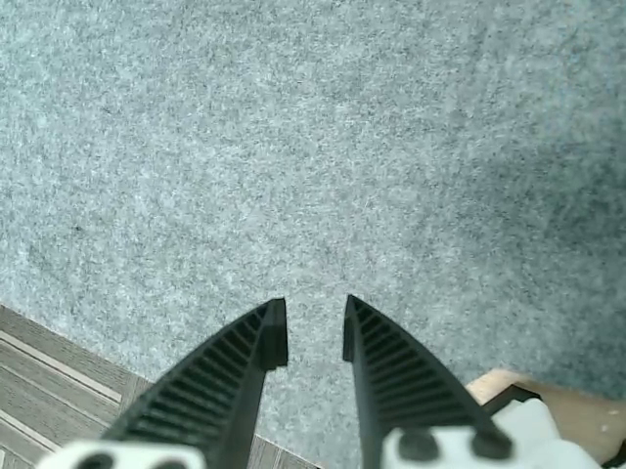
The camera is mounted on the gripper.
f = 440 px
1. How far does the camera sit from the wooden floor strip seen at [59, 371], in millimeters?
1215 mm.
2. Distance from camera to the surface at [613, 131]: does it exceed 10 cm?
Yes.
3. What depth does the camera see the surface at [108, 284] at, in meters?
0.292 m.
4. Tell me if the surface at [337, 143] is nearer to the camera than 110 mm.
No.
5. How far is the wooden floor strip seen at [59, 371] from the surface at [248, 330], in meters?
1.339 m.
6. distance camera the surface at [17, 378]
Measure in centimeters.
127.5 cm.
